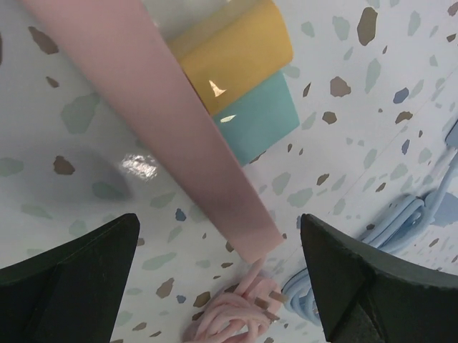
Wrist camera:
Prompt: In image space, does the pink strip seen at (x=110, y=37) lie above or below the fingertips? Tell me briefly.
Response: In the photo, the pink strip seen at (x=110, y=37) is above the fingertips.

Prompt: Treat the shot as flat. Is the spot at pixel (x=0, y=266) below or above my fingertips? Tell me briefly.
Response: In the shot, the spot at pixel (x=0, y=266) is below the fingertips.

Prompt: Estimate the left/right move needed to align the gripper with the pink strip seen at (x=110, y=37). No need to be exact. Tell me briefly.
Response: Approximately 1 inch to the left.

